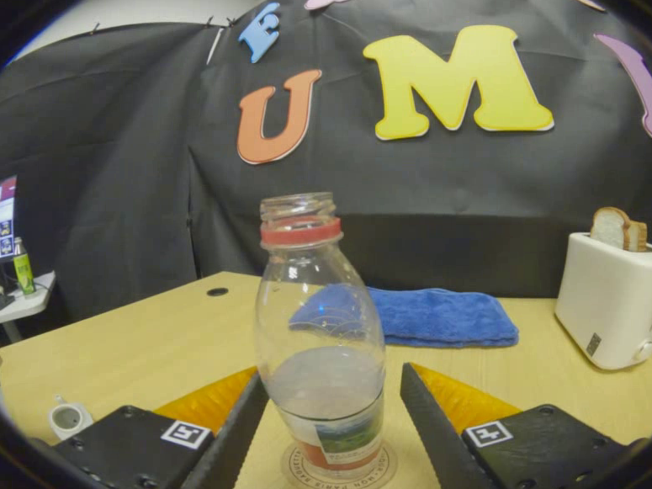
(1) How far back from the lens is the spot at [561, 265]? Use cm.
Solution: about 34.9 centimetres
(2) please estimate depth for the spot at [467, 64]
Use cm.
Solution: about 36.7 centimetres
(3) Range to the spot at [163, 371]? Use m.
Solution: about 0.284 metres
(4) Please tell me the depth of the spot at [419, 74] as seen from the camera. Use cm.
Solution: about 44.0 centimetres
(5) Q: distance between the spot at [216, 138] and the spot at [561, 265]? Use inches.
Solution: about 44.0 inches
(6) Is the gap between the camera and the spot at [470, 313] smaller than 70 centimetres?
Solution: yes
